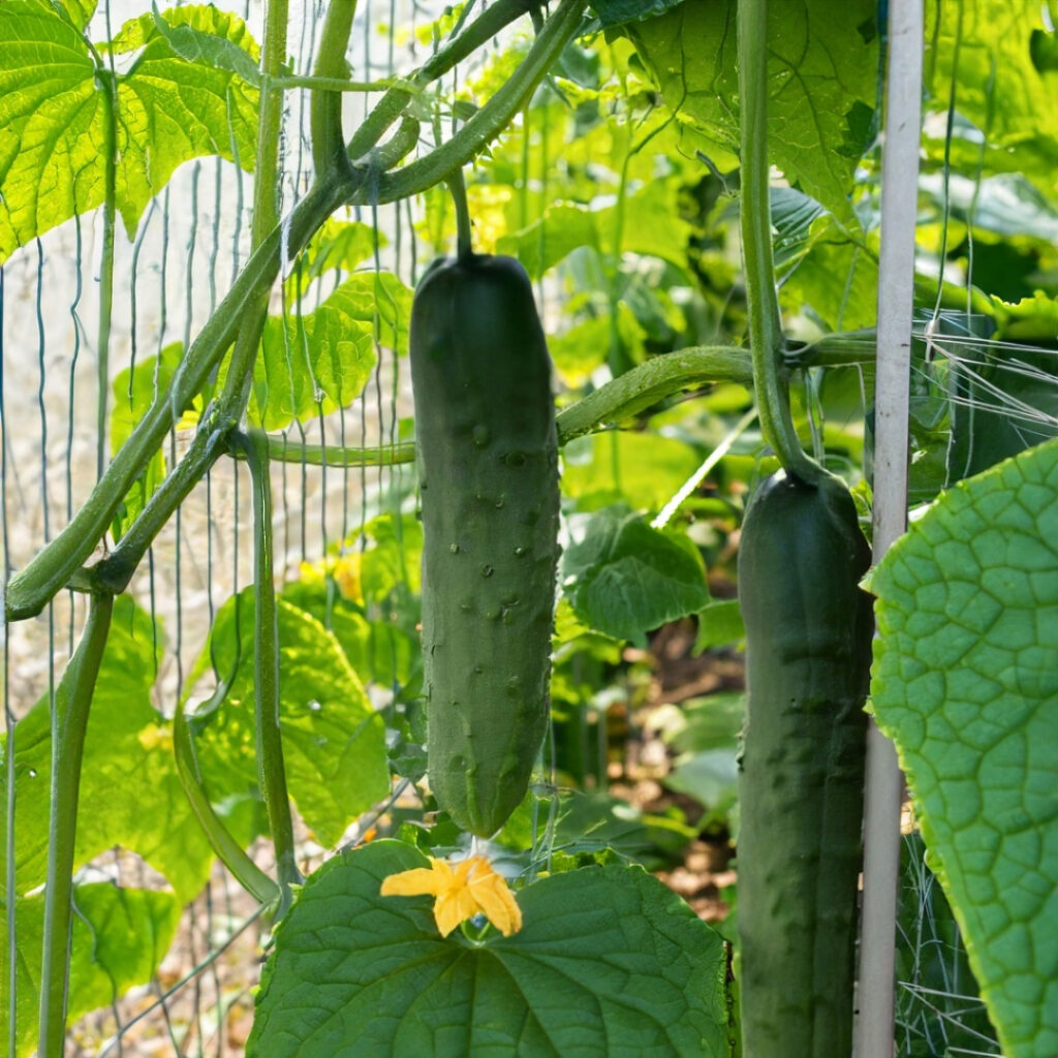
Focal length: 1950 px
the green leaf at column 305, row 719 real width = 10.2 cm
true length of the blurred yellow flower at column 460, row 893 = 4.0 cm
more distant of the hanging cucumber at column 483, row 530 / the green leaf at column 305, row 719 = the green leaf
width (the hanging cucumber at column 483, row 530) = 3.9 cm
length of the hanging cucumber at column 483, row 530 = 17.3 cm
